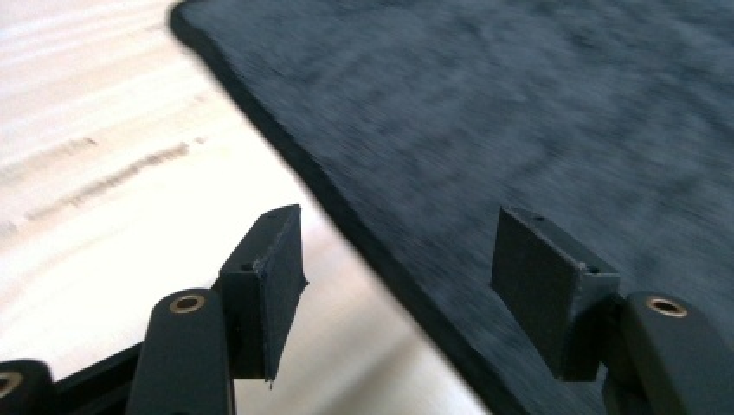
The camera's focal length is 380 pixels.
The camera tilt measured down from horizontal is 60°.
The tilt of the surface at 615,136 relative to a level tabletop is 0°.
